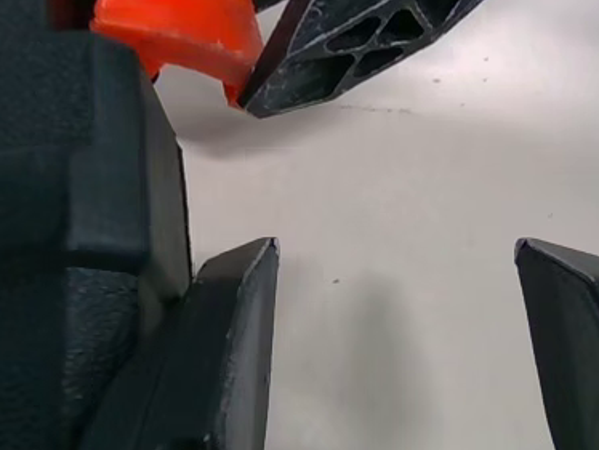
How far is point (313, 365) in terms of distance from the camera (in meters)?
0.133

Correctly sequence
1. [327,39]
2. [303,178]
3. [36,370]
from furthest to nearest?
[303,178] > [327,39] > [36,370]

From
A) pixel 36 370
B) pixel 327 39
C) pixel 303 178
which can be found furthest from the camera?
pixel 303 178

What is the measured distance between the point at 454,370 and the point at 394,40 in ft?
0.230

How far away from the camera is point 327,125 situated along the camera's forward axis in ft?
0.515

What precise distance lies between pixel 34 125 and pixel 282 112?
75 mm

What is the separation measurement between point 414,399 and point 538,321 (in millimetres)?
42

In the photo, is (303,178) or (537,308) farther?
(303,178)

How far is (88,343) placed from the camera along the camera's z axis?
0.067 metres

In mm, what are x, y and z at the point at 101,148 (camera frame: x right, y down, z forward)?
(-24, -9, 79)

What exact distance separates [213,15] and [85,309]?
0.072 metres

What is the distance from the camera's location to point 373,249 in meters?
0.145

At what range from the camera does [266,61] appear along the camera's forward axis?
0.431ft

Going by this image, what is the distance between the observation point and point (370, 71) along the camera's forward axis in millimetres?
140

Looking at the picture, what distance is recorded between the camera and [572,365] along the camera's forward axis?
0.078 meters

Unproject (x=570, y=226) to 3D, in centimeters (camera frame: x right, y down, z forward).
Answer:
(6.7, 0.0, 15.1)

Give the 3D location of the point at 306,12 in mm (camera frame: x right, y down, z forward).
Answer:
(2, -40, 118)

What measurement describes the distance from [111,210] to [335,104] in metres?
0.099

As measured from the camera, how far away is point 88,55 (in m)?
0.086

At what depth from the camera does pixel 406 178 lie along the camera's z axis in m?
0.153

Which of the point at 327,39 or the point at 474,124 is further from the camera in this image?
the point at 474,124

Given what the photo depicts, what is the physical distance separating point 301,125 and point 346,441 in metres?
0.075
